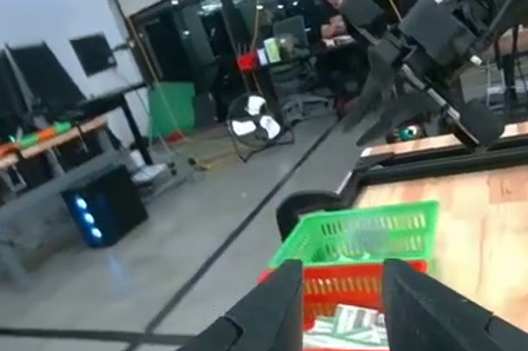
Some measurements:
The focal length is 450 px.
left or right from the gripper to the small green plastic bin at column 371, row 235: Right
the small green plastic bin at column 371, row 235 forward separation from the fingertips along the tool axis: 35.5 centimeters
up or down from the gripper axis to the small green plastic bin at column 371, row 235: Down
